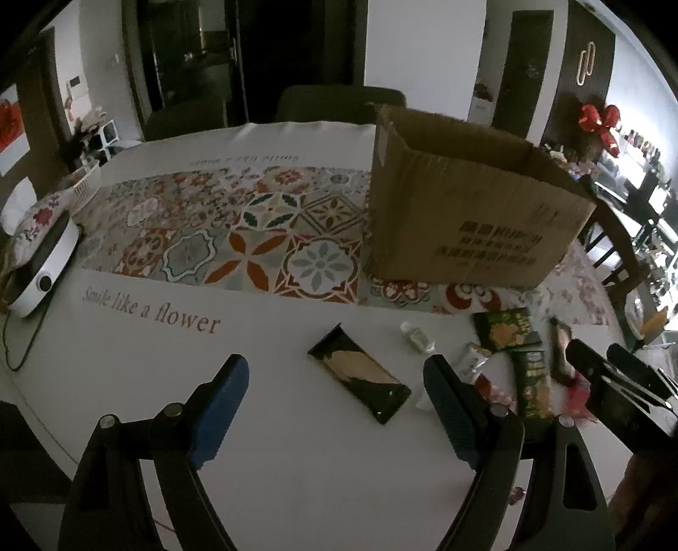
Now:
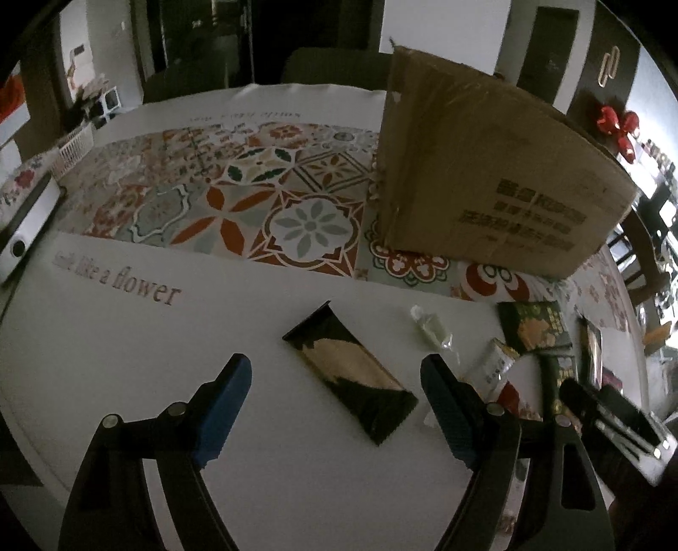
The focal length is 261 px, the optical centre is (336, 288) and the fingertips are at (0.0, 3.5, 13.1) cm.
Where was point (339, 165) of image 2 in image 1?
[338, 208]
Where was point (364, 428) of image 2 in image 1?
[372, 413]
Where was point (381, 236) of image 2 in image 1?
[375, 270]
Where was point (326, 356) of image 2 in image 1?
[341, 363]
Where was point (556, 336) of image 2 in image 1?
[525, 336]
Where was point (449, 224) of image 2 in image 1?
[428, 258]
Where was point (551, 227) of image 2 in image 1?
[512, 249]
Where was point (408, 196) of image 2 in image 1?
[394, 246]
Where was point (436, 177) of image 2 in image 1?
[413, 227]
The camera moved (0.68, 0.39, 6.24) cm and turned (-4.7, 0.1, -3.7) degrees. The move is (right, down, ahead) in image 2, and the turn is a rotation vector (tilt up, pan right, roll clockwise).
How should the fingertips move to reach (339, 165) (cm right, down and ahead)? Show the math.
Match in image 1: (338, 208)
Lens distortion: too large to triangulate
Depth by eye ≈ 28.5 cm
Right of the camera ≈ 0.4 cm
Down from the camera ≈ -14.6 cm
From the fingertips = (right, down, depth) − fingertips = (0.4, -14.6, 28.5) − (0.0, 3.5, 13.1) = (0.4, -18.1, 15.4) cm
Would closing now pinch that exact spot? no
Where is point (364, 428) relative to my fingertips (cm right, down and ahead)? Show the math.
Match in image 1: (372, 413)
Lens distortion: large, but it has little effect on this depth
With the camera's turn undone = (372, 413) rotated by (4.7, -0.1, 3.7) degrees = (363, 390)
Shift in y = 390 − 428 = -38 px
Pixels from centre = 390 − 288 = 102 px
Depth = (focal length × move down − pixels from centre × move ahead) / shift = (261 × 0.39 − 102 × 6.24) / (-38) = (101.79 − 636.48) / (-38) = -534.69 / (-38) = 14.1 cm
Right of the camera ≈ 1.7 cm
Down from the camera ≈ 8.4 cm
From the fingertips = (right, down, depth) − fingertips = (1.7, 8.4, 14.1) − (0.0, 3.5, 13.1) = (1.7, 4.9, 1.0) cm
Would closing now pinch that exact spot? no
